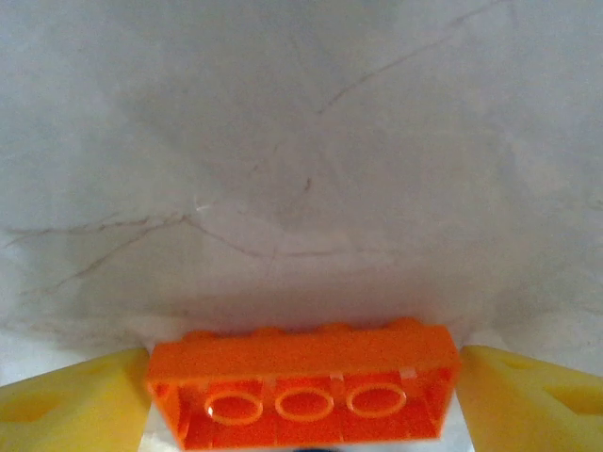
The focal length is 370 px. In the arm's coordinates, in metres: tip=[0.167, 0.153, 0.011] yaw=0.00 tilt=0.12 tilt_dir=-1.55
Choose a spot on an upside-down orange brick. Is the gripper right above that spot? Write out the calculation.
Upside-down orange brick: pixel (301, 381)
Where the gripper would land: (303, 366)
Offset right in the picture ≈ 0.000 m
Offset up in the picture ≈ 0.008 m (as if seen from straight overhead; perspective puts the point's pixel below the landing spot)
Picture right, in the arm's axes = (cos(yaw), sin(yaw)) = (cos(0.00), sin(0.00)) = (1.000, 0.000)
Picture up, in the arm's axes = (-sin(yaw), cos(yaw)) = (0.000, 1.000)
Move = offset right × picture right + offset up × picture up = 0.000 × (1.000, 0.000) + 0.008 × (0.000, 1.000) = (0.000, 0.008) m
Target = tip + move = (0.167, 0.153) + (0.000, 0.008) = (0.167, 0.161) m
Distance to move = √(0.000² + 0.008²) = 0.008 m
Lined up (within 0.02 m)? 0.008 < 0.02, so yes
